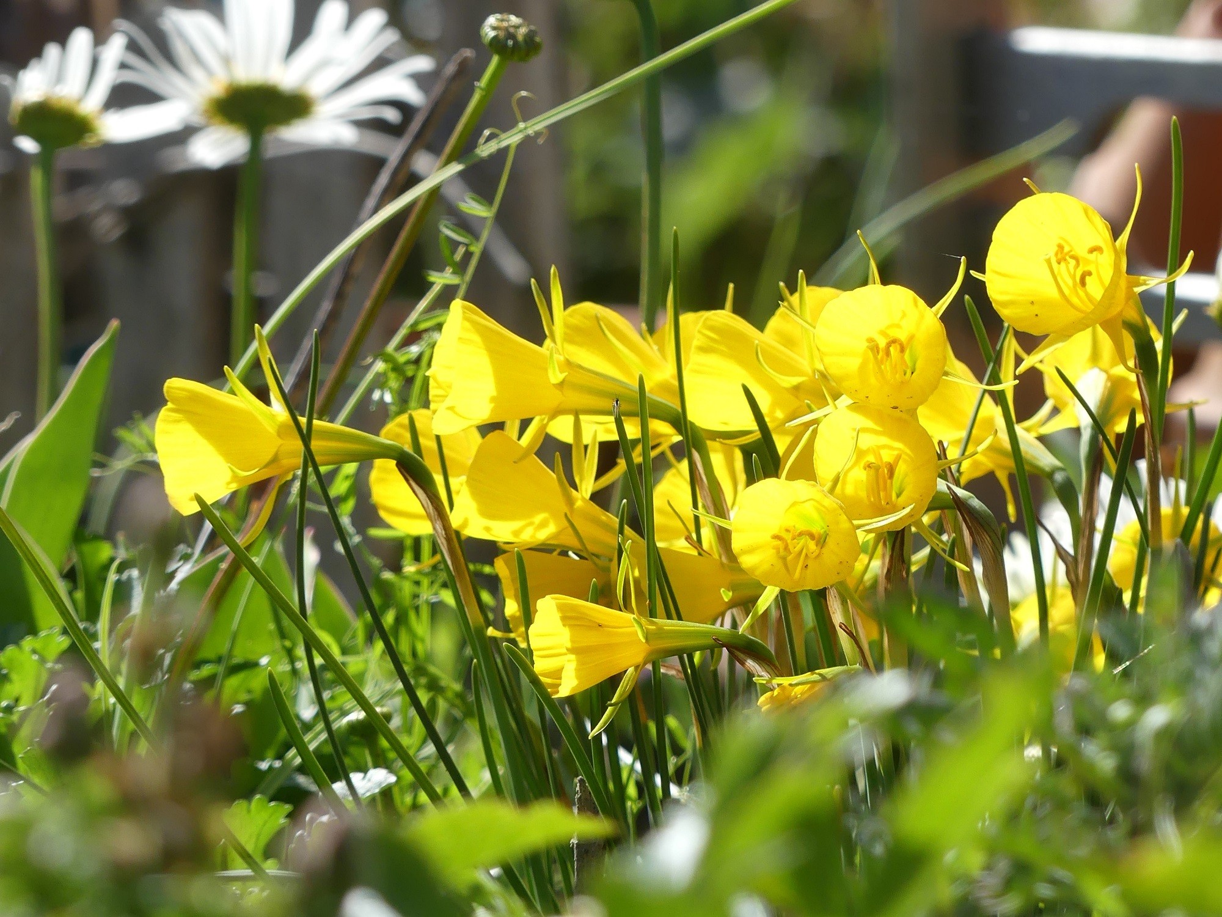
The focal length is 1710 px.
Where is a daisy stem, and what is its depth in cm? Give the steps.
Location: (46, 279)
Opposite edges: (44, 147), (44, 416)
Size in the image = 416 - 147 = 269 px
Real size ≈ 7.4 cm
Depth = focal length · real size / size in the image = 1710 · 7.4 / 269 = 47.0 cm
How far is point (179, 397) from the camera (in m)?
0.275
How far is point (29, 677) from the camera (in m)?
0.327
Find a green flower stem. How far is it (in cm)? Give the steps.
Location: (409, 235)
Opposite edges: (319, 408), (502, 56)
Size in the image = √((502 - 319)² + (408 - 56)²) = 397 px
Real size ≈ 7.6 cm
Depth = focal length · real size / size in the image = 1710 · 7.6 / 397 = 32.7 cm
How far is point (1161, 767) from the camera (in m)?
0.198
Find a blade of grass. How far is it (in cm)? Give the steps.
Location: (320, 648)
Opposite edges: (198, 496), (440, 799)
Size in the image = √((440 - 198)² + (799 - 496)²) = 388 px
Real size ≈ 5.8 cm
Depth = focal length · real size / size in the image = 1710 · 5.8 / 388 = 25.6 cm
